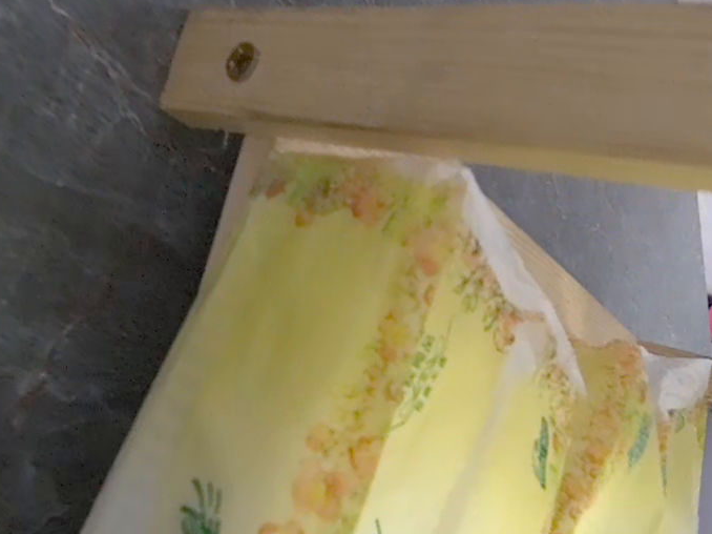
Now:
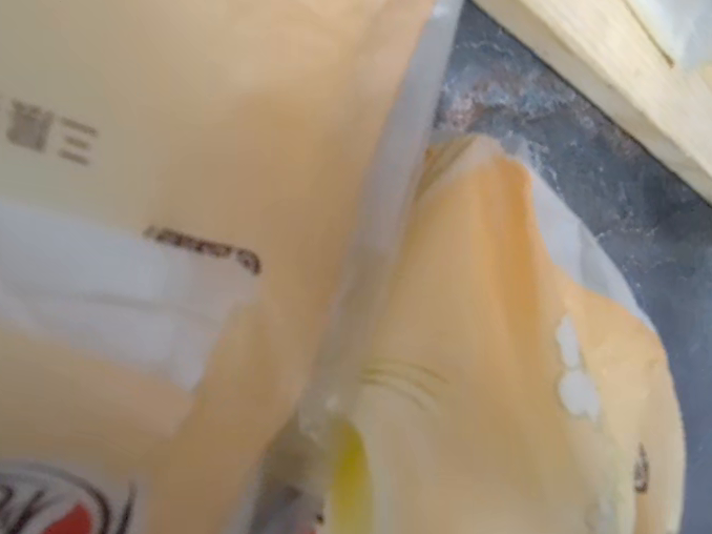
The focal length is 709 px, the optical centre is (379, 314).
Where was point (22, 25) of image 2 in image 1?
out of view
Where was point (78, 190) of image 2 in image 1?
out of view
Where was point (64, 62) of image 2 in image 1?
out of view
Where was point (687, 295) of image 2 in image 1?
out of view
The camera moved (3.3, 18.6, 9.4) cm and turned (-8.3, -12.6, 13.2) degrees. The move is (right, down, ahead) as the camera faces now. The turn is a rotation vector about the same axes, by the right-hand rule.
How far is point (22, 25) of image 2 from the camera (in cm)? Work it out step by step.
In image 1: out of view, so can't triangulate
Depth ≈ 6.1 cm
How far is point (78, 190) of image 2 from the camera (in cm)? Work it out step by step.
In image 1: out of view, so can't triangulate
Depth ≈ 6.6 cm
